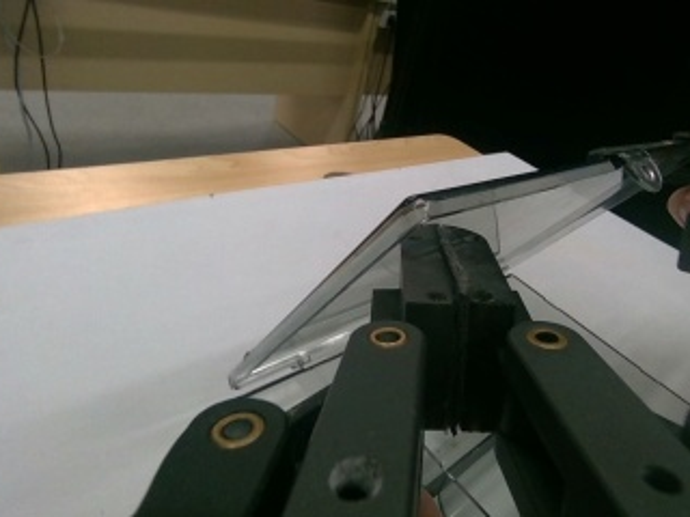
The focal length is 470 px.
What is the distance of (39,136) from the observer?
4.504 feet

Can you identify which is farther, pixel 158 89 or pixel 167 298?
pixel 158 89

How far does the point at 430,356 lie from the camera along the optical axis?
0.262ft

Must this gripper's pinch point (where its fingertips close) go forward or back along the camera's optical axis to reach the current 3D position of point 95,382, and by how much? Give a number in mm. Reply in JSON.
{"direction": "forward", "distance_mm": 113}

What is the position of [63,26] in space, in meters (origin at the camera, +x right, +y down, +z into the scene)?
(-0.693, -0.576, 1.228)

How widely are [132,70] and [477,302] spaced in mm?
1519

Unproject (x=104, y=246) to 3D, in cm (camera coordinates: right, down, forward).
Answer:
(-14.5, -0.7, 29.9)

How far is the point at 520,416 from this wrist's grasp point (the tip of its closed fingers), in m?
0.046

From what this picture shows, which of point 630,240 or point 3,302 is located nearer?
point 3,302

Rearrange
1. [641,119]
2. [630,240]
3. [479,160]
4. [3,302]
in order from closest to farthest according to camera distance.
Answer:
[3,302], [630,240], [479,160], [641,119]

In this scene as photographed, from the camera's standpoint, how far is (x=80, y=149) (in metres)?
1.705

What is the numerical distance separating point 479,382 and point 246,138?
2.083 meters

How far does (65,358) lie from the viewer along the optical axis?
0.755 feet

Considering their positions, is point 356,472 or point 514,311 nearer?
point 356,472

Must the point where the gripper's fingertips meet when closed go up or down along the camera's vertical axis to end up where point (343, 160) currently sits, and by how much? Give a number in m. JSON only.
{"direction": "up", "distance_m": 0.110}

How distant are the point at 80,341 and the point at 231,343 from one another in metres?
0.070

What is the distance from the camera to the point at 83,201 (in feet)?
1.210

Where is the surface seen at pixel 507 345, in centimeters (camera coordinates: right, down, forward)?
(2.5, 1.4, 7.1)

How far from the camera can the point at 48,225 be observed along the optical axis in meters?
0.306

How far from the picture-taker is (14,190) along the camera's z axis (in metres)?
0.361

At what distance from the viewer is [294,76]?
5.392ft

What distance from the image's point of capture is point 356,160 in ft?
1.716

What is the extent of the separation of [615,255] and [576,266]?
0.207 ft

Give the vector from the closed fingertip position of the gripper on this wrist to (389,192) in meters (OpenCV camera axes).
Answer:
(0.021, -0.063, 0.325)

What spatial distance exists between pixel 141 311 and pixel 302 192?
17.9cm

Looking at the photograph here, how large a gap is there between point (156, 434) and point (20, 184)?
0.261 m

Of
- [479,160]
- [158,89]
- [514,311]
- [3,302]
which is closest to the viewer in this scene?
[514,311]
